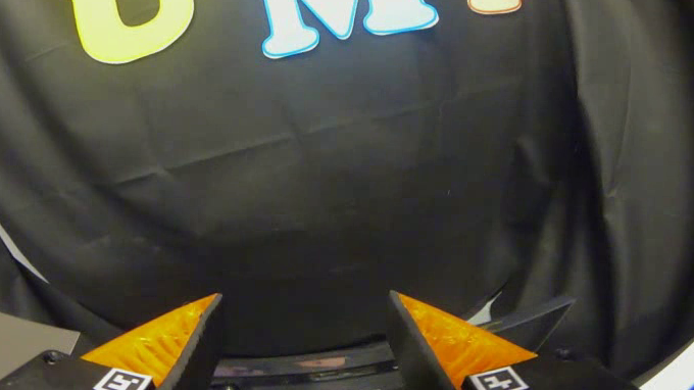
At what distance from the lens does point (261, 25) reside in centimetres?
56.7

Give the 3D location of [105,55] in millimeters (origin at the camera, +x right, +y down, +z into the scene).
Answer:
(-516, -339, 521)

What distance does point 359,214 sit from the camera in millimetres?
788

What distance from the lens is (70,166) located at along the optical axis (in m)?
0.596

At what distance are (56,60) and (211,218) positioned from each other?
0.583m

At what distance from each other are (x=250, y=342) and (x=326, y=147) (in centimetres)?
74.6

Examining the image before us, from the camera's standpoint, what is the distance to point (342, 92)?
650 mm

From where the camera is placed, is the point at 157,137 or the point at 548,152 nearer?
the point at 157,137

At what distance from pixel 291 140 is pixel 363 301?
0.576m

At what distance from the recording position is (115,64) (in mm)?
536

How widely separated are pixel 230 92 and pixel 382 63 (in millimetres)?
321

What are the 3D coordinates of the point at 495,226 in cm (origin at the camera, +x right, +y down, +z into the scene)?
(45.2, 11.4, 94.5)

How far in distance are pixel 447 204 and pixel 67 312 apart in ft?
3.860

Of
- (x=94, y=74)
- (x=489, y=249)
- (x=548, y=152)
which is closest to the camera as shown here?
(x=94, y=74)

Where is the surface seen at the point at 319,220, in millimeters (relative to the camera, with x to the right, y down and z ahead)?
(-62, 67, 771)

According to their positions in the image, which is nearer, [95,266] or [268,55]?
[268,55]

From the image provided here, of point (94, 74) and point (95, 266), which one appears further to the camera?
point (95, 266)

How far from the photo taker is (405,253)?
88.1cm

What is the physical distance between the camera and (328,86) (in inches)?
25.19

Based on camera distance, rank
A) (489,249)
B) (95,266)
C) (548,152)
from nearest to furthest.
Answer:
(95,266), (548,152), (489,249)

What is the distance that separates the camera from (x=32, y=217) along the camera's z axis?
0.584m

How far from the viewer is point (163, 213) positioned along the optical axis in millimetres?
701

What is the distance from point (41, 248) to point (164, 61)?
0.688 meters
